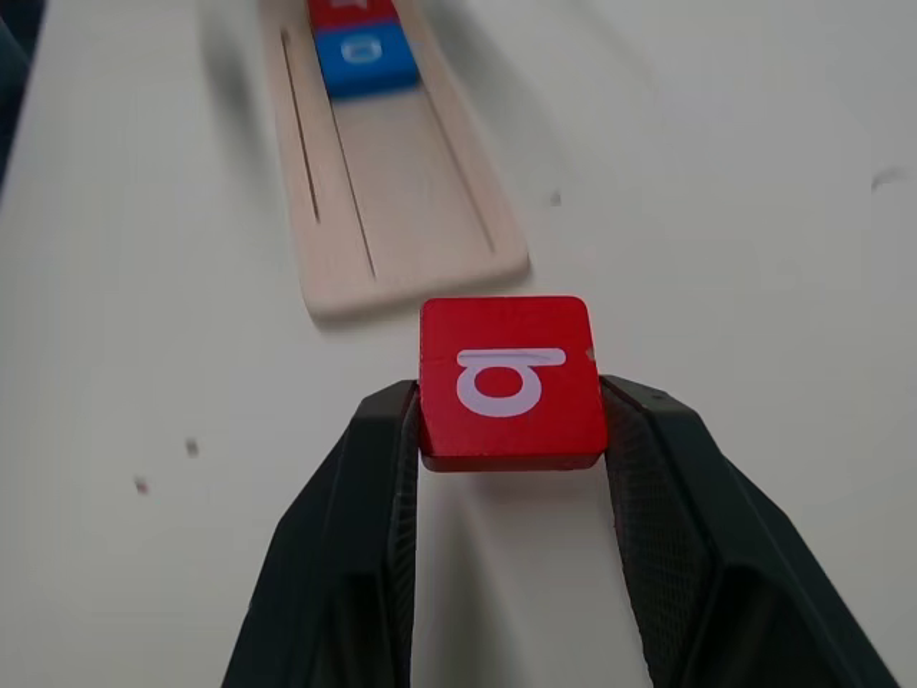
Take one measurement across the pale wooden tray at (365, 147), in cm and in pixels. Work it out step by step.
Actual size ≈ 6.1 cm
Endpoints: (282, 161), (473, 129)
Size in the image = √((473 − 282)² + (161 − 129)²) = 194 px
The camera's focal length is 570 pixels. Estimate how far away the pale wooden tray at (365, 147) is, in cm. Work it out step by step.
Distance = focal length × actual size / size in the image = 570 × 6.1 / 194 = 17.9 cm
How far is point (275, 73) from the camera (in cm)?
19.6
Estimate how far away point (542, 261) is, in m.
0.161
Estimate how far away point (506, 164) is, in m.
0.181
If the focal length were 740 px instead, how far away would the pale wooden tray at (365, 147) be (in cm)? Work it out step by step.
Distance = focal length × actual size / size in the image = 740 × 6.1 / 194 = 23.3 cm
